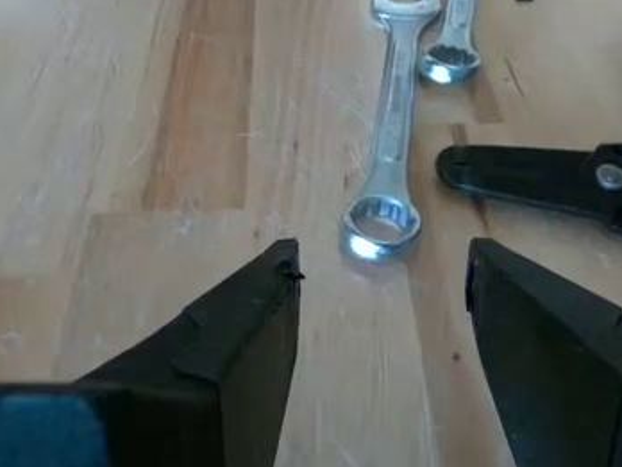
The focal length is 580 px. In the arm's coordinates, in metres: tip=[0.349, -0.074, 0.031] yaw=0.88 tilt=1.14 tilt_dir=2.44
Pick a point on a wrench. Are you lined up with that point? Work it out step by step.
Wrench: at (381, 215)
Going straight down, the gripper lands at: (377, 365)
Offset right in the picture: about 0.003 m
Offset up in the picture: about 0.044 m
Picture right, in the arm's axes = (cos(yaw), sin(yaw)) = (cos(0.88), sin(0.88)) = (0.637, 0.771)
Picture up, in the arm's axes = (-sin(yaw), cos(yaw)) = (-0.771, 0.637)
Move = offset right * picture right + offset up * picture up = 0.003 * (0.637, 0.771) + 0.044 * (-0.771, 0.637) = (-0.032, 0.030) m
Target = tip + move = (0.349, -0.074) + (-0.032, 0.030) = (0.317, -0.044) m
Length of the move = sqrt((-0.032)^2 + 0.030^2) = 0.044 m
Lined up (within 0.02 m)? 0.044 >= 0.02, so no
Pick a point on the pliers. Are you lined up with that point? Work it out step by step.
Pliers: at (592, 185)
Going straight down, the gripper lands at: (377, 365)
Offset right in the picture: about 0.064 m
Offset up in the picture: about 0.050 m
Picture right, in the arm's axes = (cos(yaw), sin(yaw)) = (cos(0.88), sin(0.88)) = (0.637, 0.771)
Picture up, in the arm's axes = (-sin(yaw), cos(yaw)) = (-0.771, 0.637)
Move = offset right * picture right + offset up * picture up = 0.064 * (0.637, 0.771) + 0.050 * (-0.771, 0.637) = (0.002, 0.081) m
Target = tip + move = (0.349, -0.074) + (0.002, 0.081) = (0.351, 0.007) m
Length of the move = sqrt(0.002^2 + 0.081^2) = 0.081 m
Lined up (within 0.02 m)? 0.081 >= 0.02, so no
